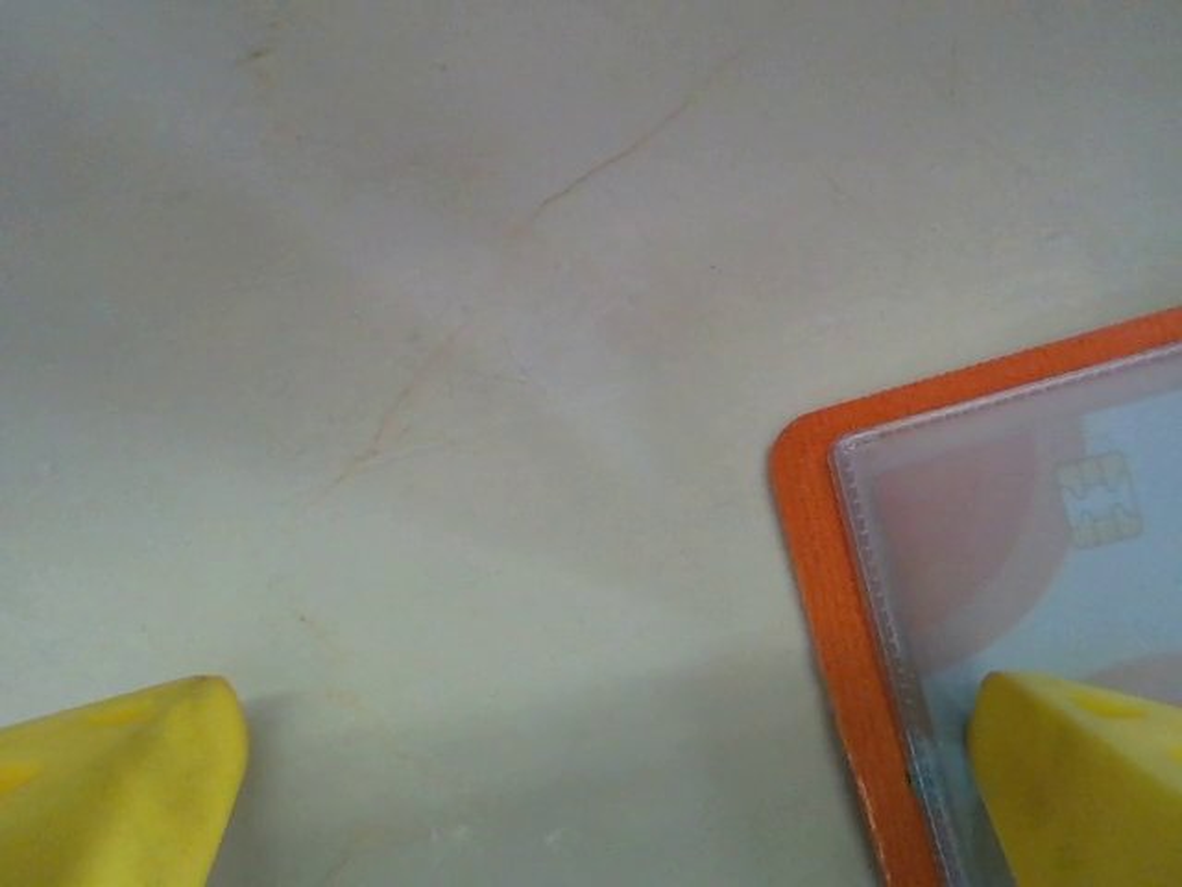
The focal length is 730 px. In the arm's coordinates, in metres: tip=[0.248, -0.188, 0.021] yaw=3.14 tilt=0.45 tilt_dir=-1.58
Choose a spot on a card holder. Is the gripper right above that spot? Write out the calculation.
Card holder: pixel (961, 536)
Where the gripper would land: (603, 694)
Offset right in the image: about 0.049 m
Offset up in the image: about 0.021 m
Image right, in the arm's axes = (cos(yaw), sin(yaw)) = (cos(3.14), sin(3.14)) = (-1.000, 0.002)
Image up, in the arm's axes = (-sin(yaw), cos(yaw)) = (-0.002, -1.000)
Move = offset right * image right + offset up * image up = 0.049 * (-1.000, 0.002) + 0.021 * (-0.002, -1.000) = (-0.049, -0.021) m
Goal = tip + move = (0.248, -0.188) + (-0.049, -0.021) = (0.199, -0.209) m
Distance to move = sqrt((-0.049)^2 + (-0.021)^2) = 0.053 m
Lined up (within 0.02 m)? 0.053 >= 0.02, so no
